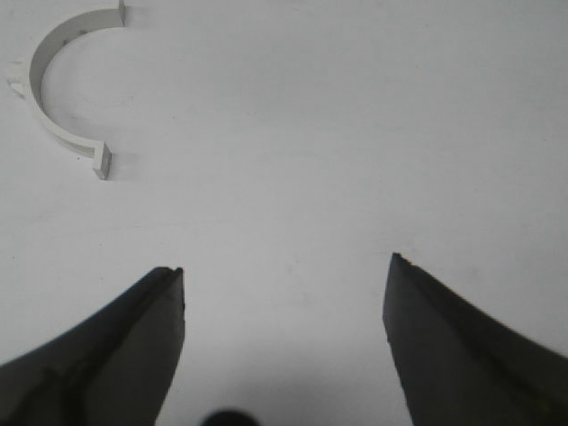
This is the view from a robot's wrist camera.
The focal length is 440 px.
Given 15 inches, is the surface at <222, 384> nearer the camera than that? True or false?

True

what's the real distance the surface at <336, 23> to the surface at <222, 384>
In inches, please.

Roughly 11.9 inches

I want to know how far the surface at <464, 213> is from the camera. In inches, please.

Roughly 13.6 inches

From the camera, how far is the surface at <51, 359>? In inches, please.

Roughly 2.9 inches

